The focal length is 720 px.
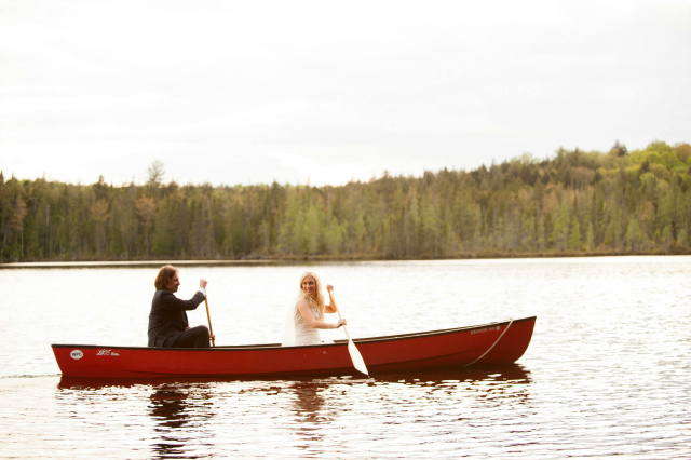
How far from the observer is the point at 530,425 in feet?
34.1

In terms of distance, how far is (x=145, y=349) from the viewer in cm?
1388

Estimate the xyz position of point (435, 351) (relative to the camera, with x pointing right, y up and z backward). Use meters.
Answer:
(1.84, -2.48, -14.77)

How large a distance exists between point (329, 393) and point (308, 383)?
1.07m

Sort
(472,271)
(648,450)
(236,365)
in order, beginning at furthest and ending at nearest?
(472,271) > (236,365) > (648,450)

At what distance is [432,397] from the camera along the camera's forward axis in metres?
12.5

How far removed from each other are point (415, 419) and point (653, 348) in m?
10.5

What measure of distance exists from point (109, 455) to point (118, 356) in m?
5.23

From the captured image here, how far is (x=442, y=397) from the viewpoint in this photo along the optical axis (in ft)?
41.1

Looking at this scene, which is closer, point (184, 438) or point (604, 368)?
point (184, 438)

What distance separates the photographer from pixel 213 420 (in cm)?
1107

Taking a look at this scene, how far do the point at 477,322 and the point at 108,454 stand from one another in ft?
64.1

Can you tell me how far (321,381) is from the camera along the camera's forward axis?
1438 centimetres

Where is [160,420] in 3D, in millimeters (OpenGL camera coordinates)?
(-2846, -2929, -11125)

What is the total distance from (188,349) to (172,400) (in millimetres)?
1240

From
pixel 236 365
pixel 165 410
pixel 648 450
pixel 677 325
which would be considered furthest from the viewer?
pixel 677 325

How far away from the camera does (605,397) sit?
12477 mm

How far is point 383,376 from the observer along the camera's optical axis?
48.3 feet

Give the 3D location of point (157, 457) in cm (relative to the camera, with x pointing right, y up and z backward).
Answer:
(-236, -284, -905)

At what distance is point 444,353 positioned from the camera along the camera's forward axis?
14.9m

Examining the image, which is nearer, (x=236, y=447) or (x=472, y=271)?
(x=236, y=447)

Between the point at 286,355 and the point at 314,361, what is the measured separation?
0.61 metres
